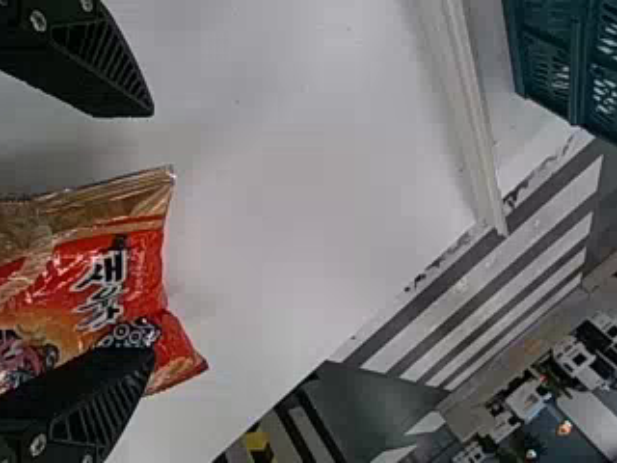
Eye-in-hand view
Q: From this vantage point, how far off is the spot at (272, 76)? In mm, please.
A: About 263 millimetres
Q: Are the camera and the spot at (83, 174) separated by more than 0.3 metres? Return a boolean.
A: False
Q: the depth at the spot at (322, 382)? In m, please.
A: About 2.940 metres
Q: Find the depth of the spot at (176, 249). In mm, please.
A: About 321 millimetres
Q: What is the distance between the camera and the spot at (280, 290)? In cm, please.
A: About 43.2 centimetres
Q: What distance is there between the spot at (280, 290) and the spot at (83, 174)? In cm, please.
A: About 23.5 centimetres
